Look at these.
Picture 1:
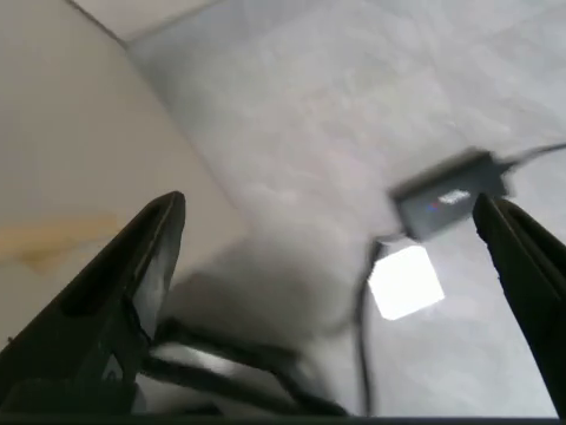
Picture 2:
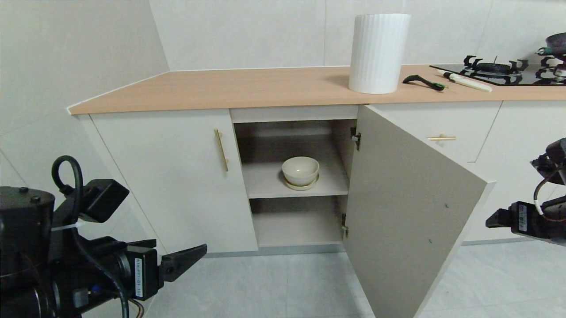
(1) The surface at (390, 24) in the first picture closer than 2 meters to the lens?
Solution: Yes.
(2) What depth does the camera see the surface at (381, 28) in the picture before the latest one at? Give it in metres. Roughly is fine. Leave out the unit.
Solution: 0.67
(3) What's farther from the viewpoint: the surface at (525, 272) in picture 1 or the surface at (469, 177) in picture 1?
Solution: surface at (469, 177) in picture 1
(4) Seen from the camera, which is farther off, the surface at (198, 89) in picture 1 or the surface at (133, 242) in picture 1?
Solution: surface at (198, 89) in picture 1
